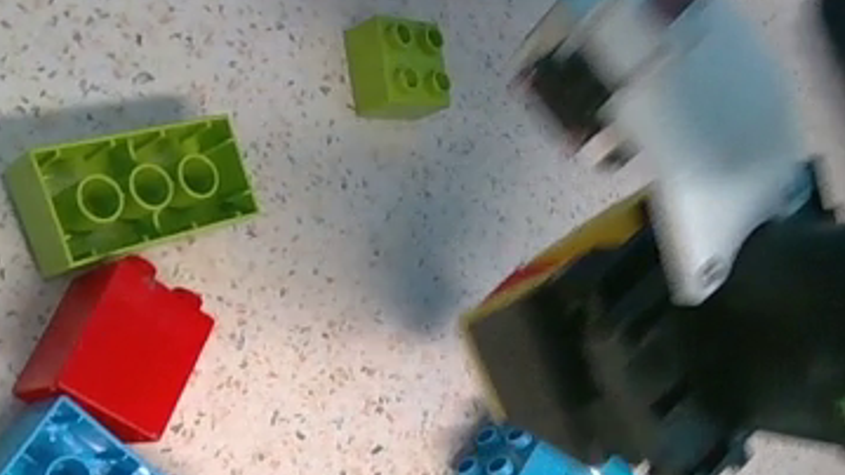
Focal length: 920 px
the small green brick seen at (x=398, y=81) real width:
4 cm.
